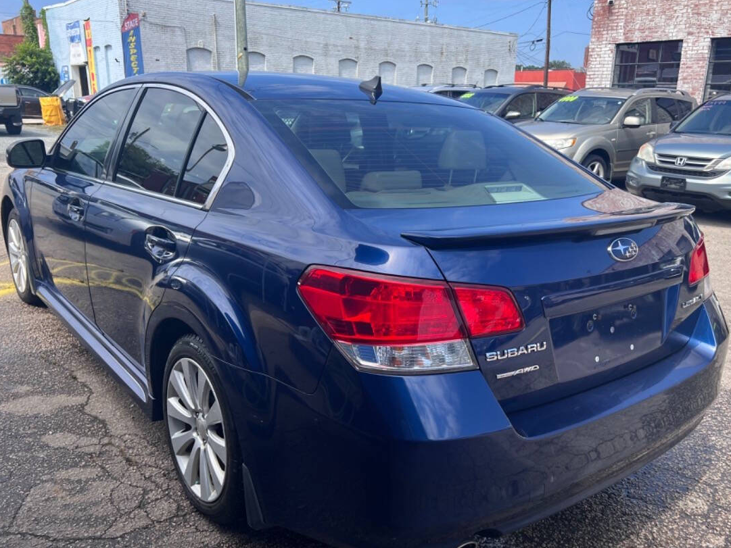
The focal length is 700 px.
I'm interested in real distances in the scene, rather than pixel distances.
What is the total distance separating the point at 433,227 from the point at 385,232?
16cm

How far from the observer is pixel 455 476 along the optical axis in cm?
186

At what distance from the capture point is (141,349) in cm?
298

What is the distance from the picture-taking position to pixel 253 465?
7.20 ft

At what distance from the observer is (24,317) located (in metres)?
4.93

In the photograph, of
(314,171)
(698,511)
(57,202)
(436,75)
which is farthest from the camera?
(436,75)

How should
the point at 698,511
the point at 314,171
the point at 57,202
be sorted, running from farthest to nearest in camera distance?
the point at 57,202 → the point at 698,511 → the point at 314,171

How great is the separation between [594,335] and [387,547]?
89 centimetres

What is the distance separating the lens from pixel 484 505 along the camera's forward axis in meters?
1.92

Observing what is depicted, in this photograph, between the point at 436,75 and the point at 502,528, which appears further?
the point at 436,75

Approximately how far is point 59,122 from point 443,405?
26442 millimetres

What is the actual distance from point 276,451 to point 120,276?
1.35 metres

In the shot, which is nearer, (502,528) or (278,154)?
(502,528)

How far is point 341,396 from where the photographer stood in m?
1.89

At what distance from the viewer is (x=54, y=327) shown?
15.5 feet

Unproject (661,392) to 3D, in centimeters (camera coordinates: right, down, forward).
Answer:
(98, 39, 231)

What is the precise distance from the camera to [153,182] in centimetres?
299

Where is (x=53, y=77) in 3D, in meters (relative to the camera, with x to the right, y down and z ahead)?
(-15.72, -9.91, 35.76)

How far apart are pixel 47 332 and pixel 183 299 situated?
104 inches

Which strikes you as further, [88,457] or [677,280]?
[88,457]

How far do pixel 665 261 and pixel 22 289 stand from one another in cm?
439

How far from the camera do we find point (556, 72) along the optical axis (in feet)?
174

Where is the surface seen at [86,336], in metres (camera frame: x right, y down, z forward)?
(-1.43, 0.32, 3.64)
